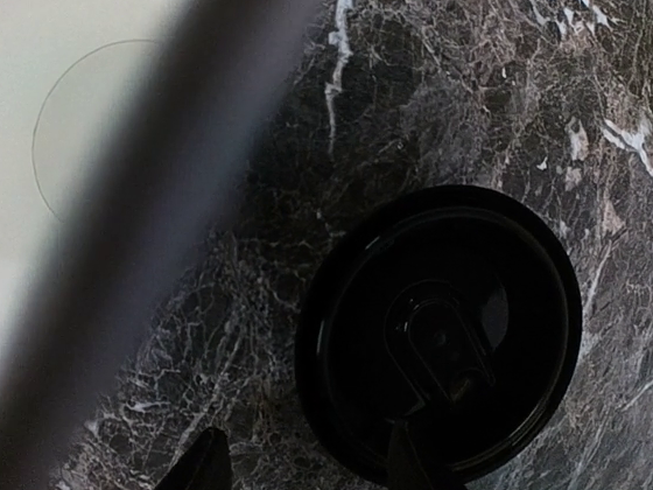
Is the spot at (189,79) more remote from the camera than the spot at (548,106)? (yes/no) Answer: no
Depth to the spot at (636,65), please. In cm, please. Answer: I'd say 14 cm.
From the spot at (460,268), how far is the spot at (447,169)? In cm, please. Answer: About 3 cm apart.
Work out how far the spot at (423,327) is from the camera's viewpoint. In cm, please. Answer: I'd say 12 cm.
